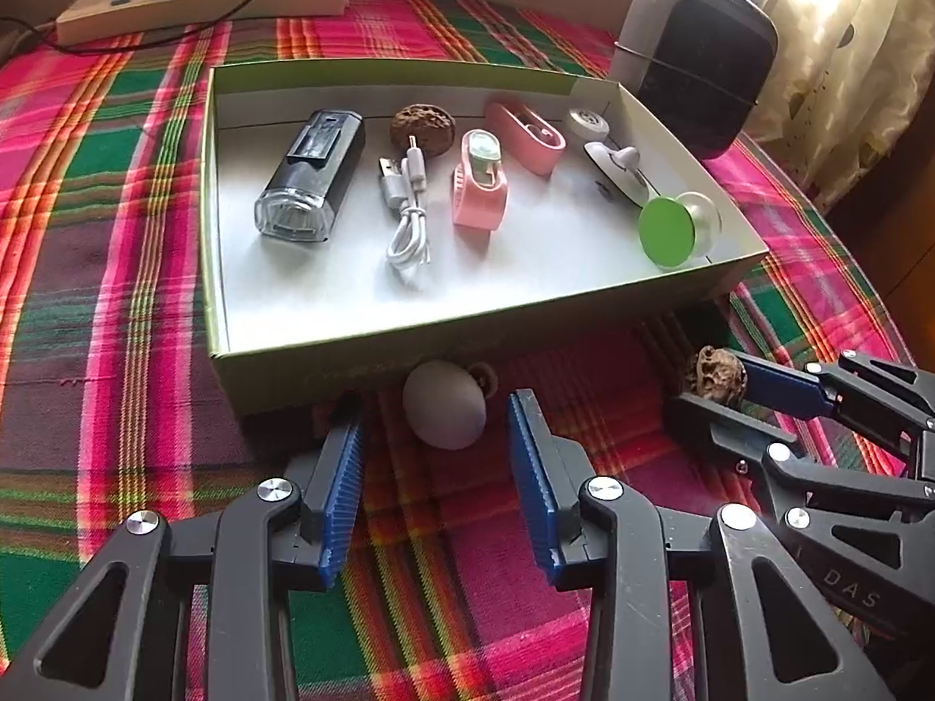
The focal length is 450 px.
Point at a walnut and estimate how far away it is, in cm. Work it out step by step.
Pixel: (431, 124)
Edge pixels: (390, 123), (454, 137)
Size in the image = sqrt((454 - 390)^2 + (137 - 123)^2) = 66 px
Actual size: about 2.9 cm
Distance from the camera = focal length * actual size / size in the image = 450 * 2.9 / 66 = 19.8 cm
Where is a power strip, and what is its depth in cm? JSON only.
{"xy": [120, 11], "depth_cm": 24.2}
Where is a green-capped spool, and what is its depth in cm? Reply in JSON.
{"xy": [664, 223], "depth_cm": 19.3}
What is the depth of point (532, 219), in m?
0.201
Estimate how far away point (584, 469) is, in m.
0.087
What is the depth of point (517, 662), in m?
0.091
